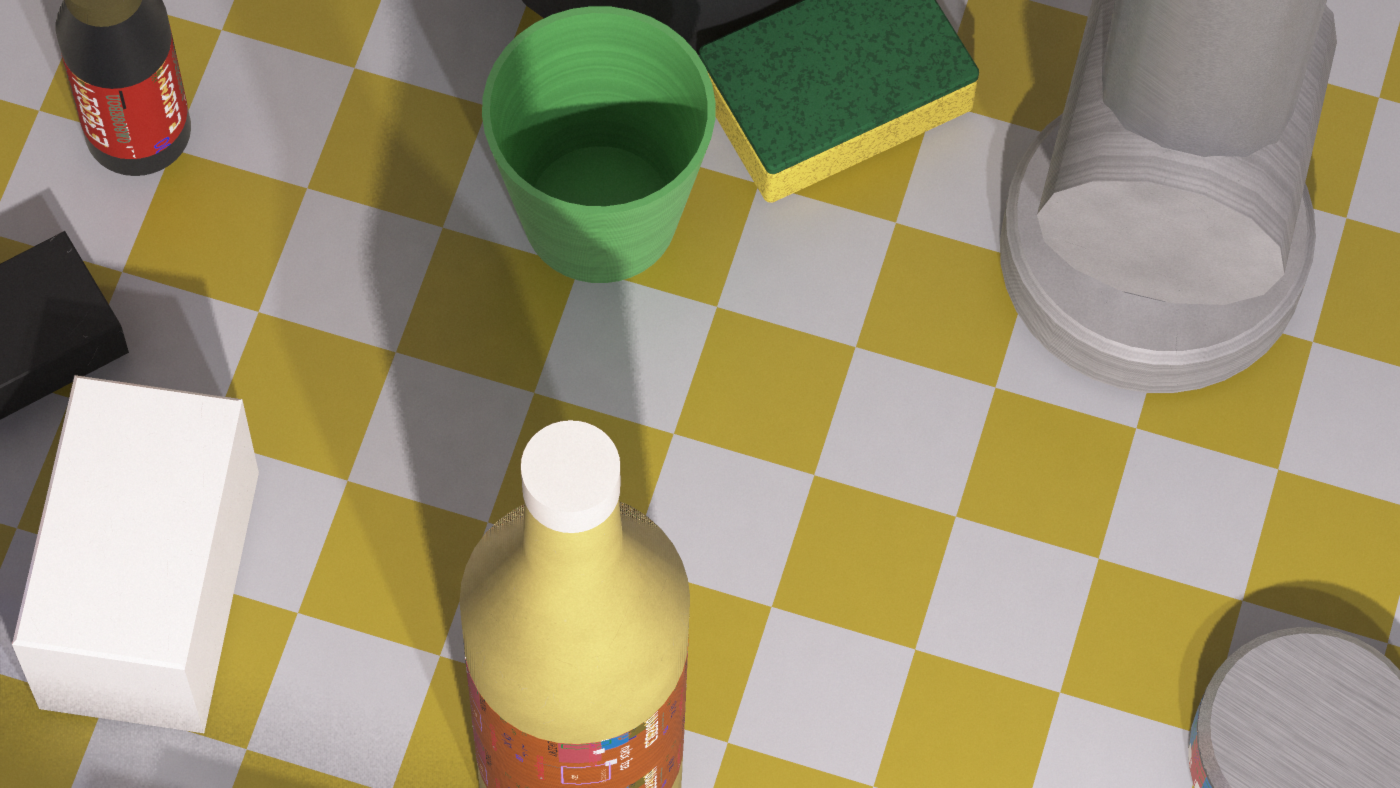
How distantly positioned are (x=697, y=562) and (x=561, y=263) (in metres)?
0.131

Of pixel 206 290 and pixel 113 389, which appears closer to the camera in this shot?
pixel 113 389

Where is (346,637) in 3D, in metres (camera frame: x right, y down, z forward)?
(-0.134, 0.092, 1.470)

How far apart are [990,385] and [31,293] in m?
0.373

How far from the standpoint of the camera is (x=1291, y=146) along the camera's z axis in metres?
1.406

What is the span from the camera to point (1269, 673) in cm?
143.3

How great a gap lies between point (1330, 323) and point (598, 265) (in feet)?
0.950

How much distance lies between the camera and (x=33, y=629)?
139.0 cm

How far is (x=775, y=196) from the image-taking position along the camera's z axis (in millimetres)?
1540

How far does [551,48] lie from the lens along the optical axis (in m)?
1.488

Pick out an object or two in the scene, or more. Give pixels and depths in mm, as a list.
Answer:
- bottle [576,629]: 1238 mm
- block [137,554]: 1402 mm

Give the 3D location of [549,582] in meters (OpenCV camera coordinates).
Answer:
(-0.047, 0.059, 1.225)

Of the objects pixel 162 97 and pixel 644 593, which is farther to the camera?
pixel 162 97

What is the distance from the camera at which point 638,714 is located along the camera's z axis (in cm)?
128.9

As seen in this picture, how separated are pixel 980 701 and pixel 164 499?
1.033ft

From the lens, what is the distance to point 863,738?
1457 mm

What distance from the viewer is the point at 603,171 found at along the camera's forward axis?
5.072 ft

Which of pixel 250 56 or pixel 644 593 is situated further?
pixel 250 56
